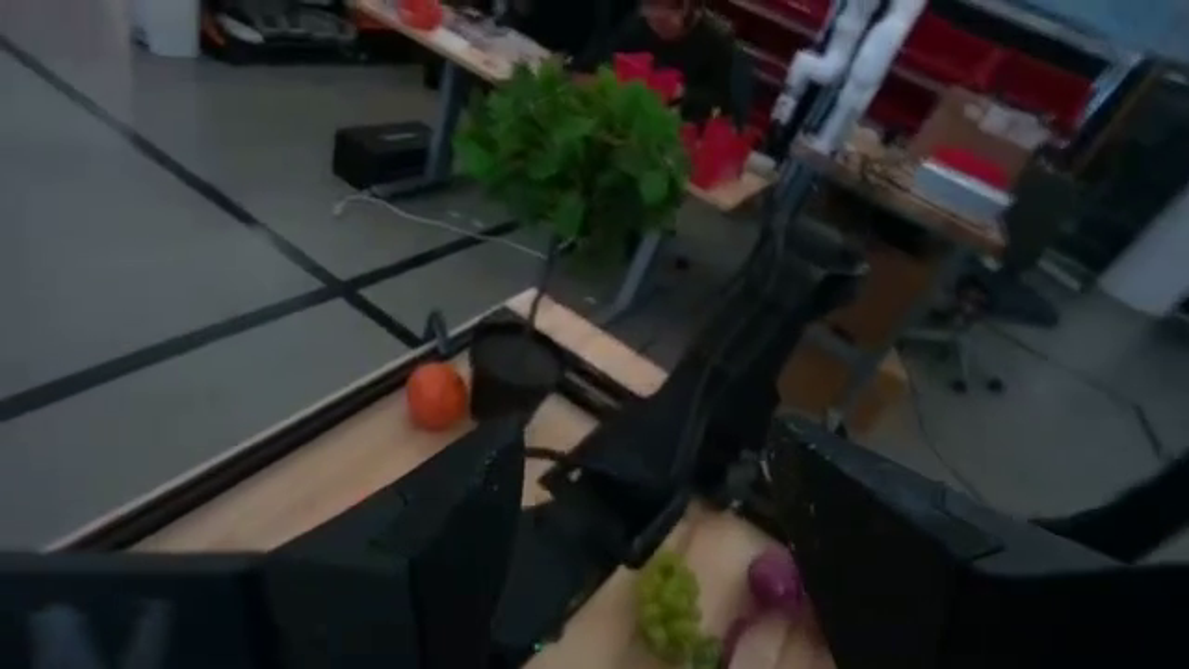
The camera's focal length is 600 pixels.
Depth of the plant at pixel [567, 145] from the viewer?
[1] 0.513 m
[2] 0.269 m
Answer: [1]
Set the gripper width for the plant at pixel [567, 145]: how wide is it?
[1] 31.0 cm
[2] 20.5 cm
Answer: [2]
